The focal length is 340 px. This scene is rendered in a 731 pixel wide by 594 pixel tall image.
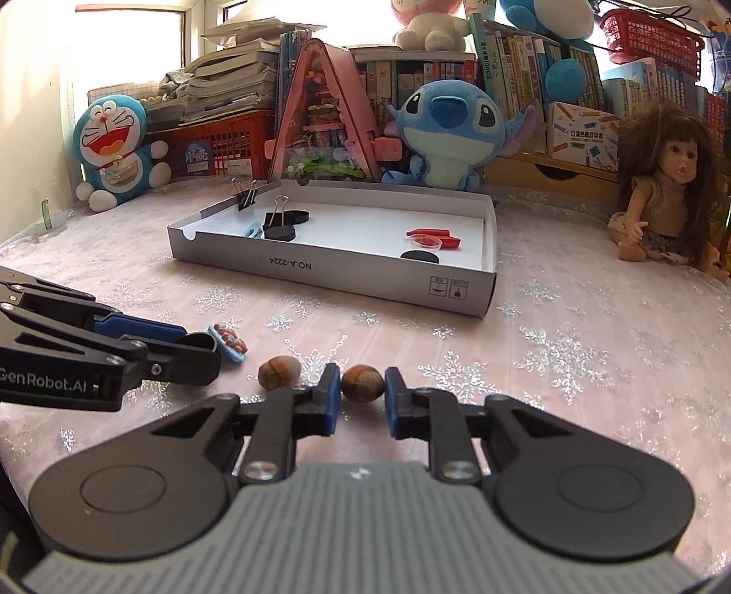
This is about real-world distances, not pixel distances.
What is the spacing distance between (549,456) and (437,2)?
0.701 m

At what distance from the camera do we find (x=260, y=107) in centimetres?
53.1

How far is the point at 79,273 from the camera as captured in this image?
294 mm

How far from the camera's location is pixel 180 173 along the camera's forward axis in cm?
65.9

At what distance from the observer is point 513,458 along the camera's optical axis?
0.061 metres

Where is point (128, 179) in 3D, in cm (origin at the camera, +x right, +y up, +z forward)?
(-48.3, 23.1, 56.1)

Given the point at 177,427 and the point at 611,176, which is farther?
the point at 611,176

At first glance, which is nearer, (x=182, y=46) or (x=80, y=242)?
(x=80, y=242)

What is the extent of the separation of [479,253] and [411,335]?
5.88 inches

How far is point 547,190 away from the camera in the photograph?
0.460m

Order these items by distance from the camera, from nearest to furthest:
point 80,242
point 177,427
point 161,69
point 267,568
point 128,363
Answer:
point 267,568 → point 177,427 → point 128,363 → point 80,242 → point 161,69

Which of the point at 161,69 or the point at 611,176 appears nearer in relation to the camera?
the point at 611,176

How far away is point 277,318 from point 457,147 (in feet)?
1.043

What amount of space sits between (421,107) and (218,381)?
0.393 m

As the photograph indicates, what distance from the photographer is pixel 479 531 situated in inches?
1.57

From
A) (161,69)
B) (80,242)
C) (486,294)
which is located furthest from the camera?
(161,69)

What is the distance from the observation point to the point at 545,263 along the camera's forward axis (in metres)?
0.308

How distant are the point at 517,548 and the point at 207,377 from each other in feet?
0.520

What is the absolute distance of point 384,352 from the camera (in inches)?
7.96

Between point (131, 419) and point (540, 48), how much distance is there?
0.703m

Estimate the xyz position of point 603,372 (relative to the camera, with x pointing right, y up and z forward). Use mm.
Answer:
(157, -53, 175)

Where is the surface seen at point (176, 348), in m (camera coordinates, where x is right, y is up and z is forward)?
(-0.085, -0.026, 0.139)

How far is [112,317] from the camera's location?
0.148 meters
